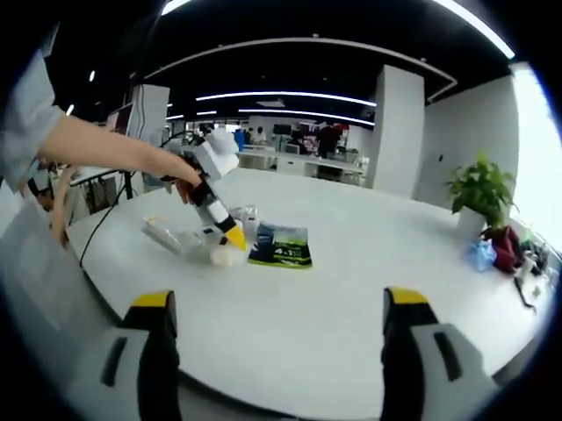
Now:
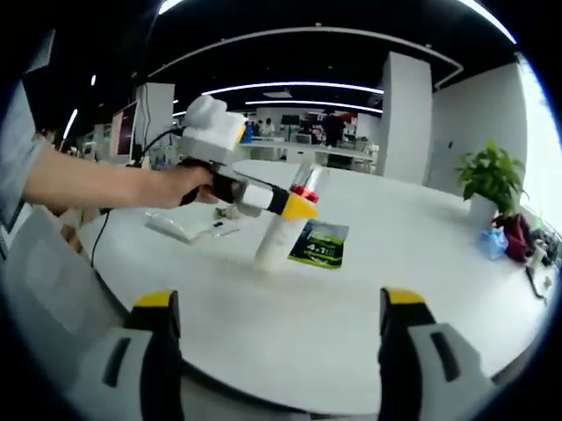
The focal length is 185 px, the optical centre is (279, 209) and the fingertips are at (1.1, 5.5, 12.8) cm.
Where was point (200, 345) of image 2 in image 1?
[190, 346]
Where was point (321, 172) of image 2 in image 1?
[311, 182]
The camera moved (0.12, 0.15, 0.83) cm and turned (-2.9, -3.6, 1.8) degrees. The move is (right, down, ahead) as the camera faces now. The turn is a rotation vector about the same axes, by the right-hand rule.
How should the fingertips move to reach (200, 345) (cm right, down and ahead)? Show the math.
Match in image 1: (190, 346)
Lens distortion: too large to triangulate
Depth by eye ≈ 14.9 cm
Right of the camera ≈ -8.7 cm
Down from the camera ≈ 15.0 cm
From the fingertips = (right, down, depth) - fingertips = (-8.7, 15.0, 14.9) - (1.1, 5.5, 12.8) = (-9.8, 9.5, 2.1) cm
Would closing now pinch that exact spot? no
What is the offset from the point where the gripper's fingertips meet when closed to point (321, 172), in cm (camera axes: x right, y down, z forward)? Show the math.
Match in image 1: (311, 182)
Lens distortion: small
Without the rotation = (311, 182) rotated by (2.9, 3.6, -1.8) degrees = (322, 171)
Parallax in x = 322 - 321 = 1 px, too small to triangulate
Depth by eye ≈ 23.9 cm
Right of the camera ≈ 5.7 cm
Down from the camera ≈ -5.0 cm
From the fingertips = (right, down, depth) - fingertips = (5.7, -5.0, 23.9) - (1.1, 5.5, 12.8) = (4.6, -10.5, 11.1) cm
Would closing now pinch that exact spot? no
